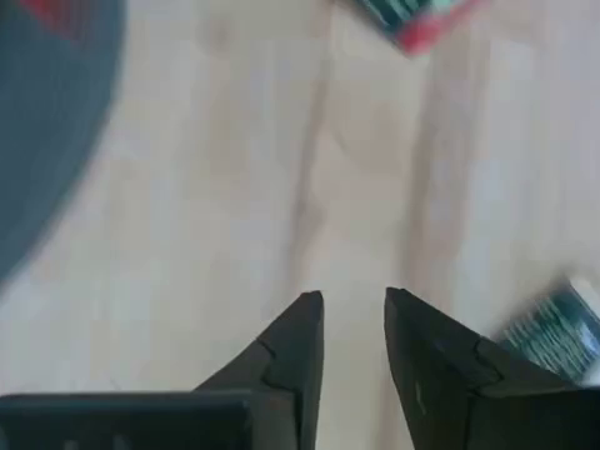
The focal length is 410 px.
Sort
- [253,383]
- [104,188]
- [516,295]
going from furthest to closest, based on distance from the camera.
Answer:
[104,188] > [516,295] > [253,383]

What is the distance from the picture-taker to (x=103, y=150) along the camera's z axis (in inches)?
7.23

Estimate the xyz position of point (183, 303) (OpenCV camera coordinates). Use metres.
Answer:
(-0.048, 0.032, 0.167)

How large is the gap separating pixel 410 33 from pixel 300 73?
53 millimetres

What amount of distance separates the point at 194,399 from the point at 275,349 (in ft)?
0.122

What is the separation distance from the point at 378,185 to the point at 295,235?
0.134 feet

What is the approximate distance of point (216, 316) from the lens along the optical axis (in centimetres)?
16.5

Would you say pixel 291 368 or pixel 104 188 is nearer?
pixel 291 368

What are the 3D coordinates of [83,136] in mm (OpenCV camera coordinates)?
(-98, -40, 185)

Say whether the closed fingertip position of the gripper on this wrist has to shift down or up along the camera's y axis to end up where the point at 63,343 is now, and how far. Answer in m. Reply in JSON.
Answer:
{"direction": "down", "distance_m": 0.029}

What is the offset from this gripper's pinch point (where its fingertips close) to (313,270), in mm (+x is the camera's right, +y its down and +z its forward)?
(-8, -1, 57)

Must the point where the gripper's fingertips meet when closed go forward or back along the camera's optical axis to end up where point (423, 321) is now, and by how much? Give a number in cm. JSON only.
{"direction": "back", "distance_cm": 2.7}

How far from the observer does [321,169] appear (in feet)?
0.573

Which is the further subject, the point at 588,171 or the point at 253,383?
the point at 588,171

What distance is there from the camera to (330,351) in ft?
0.523

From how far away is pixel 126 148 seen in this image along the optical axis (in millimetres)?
183

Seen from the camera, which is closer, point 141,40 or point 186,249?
point 186,249

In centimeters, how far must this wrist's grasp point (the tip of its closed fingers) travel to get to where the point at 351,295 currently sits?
5.5

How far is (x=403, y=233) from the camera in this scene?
167 mm

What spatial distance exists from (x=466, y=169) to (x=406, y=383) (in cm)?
11.2

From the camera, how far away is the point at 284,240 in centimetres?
17.0

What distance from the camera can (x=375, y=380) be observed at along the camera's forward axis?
0.156 m

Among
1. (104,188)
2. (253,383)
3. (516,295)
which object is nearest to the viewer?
(253,383)

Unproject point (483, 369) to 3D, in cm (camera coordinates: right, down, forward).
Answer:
(2.9, 2.3, 6.2)

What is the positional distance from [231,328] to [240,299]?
0.039 feet

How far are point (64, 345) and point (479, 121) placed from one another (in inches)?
7.84

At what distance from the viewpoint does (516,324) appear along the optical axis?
0.504 feet
